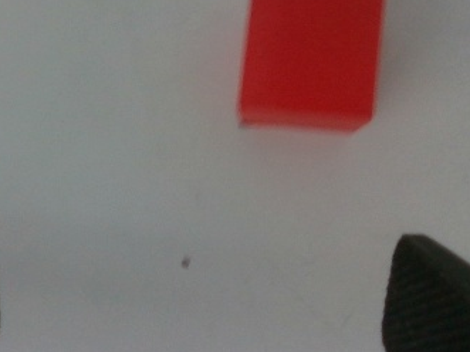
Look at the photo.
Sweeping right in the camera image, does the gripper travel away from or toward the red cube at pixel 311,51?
toward

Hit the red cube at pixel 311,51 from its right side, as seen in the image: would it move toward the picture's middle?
yes

